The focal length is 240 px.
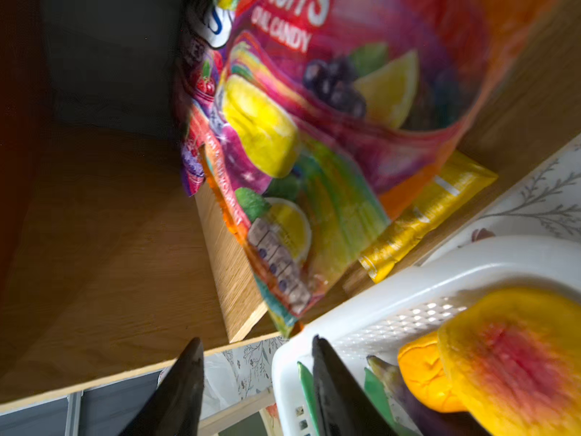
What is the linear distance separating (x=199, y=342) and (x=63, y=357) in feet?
0.351

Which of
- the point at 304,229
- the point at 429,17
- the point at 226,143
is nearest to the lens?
the point at 429,17

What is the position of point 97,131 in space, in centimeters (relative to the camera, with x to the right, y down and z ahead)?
(-21.7, -9.1, 24.7)

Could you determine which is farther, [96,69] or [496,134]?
[96,69]

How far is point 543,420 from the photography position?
0.336 ft

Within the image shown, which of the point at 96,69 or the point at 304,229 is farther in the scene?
the point at 96,69

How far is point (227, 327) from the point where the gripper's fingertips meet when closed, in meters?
0.103

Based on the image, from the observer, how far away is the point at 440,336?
5.48 inches

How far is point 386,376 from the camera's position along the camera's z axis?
0.759 ft

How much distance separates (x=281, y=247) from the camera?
0.322 ft

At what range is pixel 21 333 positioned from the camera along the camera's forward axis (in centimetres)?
12.4

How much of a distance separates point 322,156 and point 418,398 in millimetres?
198

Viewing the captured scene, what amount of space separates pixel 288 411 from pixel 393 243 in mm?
183

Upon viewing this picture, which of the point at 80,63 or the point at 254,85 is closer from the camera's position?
the point at 254,85

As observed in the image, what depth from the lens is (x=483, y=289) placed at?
13.4 centimetres

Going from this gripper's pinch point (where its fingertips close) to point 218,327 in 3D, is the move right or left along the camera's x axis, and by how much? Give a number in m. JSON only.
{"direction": "left", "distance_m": 0.044}

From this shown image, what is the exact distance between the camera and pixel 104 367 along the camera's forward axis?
0.136 meters

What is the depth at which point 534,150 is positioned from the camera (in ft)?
0.566

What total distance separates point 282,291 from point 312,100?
0.067 m

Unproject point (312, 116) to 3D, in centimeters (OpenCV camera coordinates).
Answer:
(0.7, -3.3, 8.5)

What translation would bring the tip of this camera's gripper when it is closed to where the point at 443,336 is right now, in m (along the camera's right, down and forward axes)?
(0.090, 0.008, 0.042)

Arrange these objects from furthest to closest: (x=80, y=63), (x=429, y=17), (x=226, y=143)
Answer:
(x=80, y=63)
(x=226, y=143)
(x=429, y=17)

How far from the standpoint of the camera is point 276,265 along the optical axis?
0.099 m

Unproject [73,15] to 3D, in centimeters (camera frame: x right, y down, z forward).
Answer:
(-19.2, -16.7, 18.9)

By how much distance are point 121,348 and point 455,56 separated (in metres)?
0.207

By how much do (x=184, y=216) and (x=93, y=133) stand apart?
0.449 feet

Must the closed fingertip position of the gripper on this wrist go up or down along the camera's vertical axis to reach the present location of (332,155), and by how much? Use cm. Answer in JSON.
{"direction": "up", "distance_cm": 6.8}
